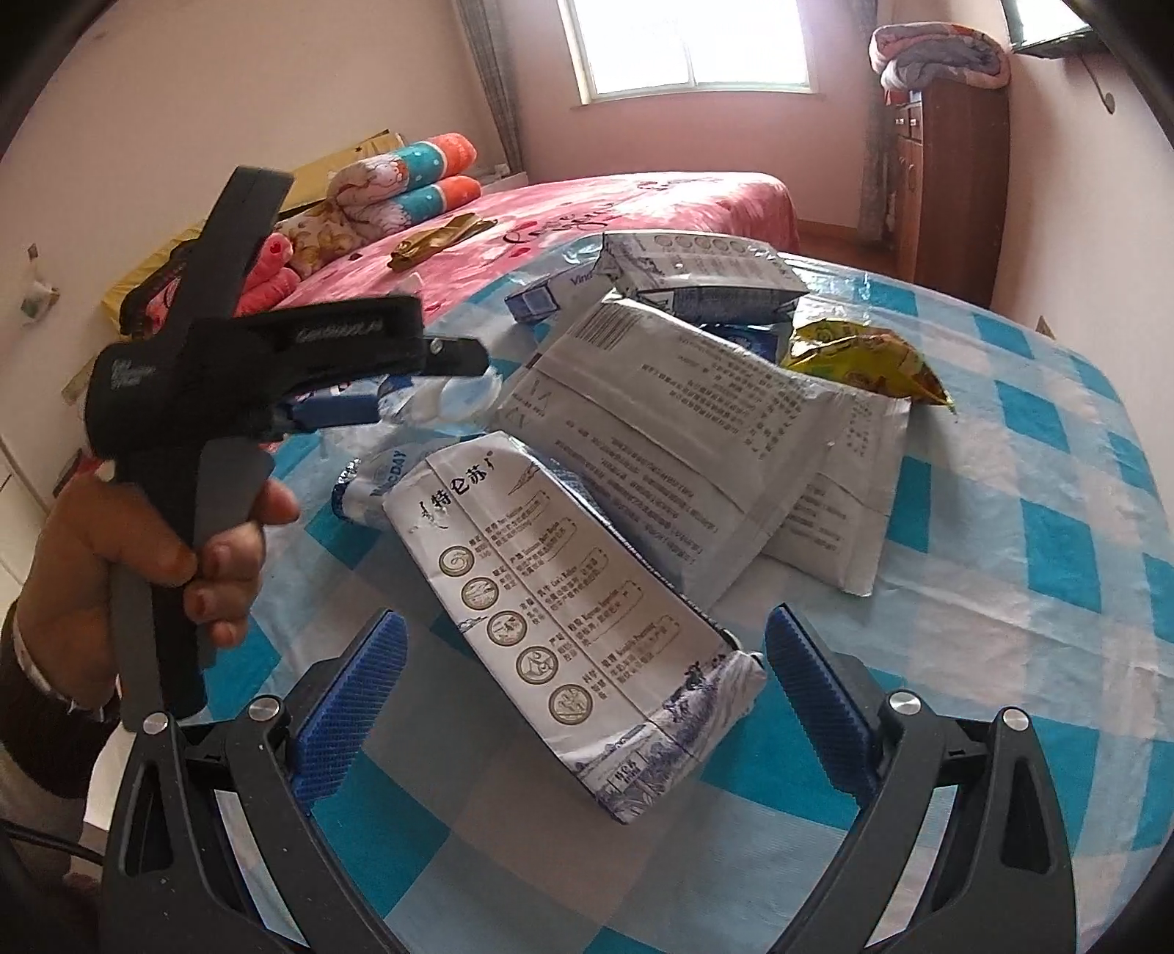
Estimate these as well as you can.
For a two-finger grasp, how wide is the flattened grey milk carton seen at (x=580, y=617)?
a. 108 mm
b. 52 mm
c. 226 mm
b. 52 mm
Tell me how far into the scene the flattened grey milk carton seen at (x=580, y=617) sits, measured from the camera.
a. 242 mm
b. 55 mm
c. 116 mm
c. 116 mm
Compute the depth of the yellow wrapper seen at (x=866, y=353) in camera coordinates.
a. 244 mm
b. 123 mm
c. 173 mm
c. 173 mm
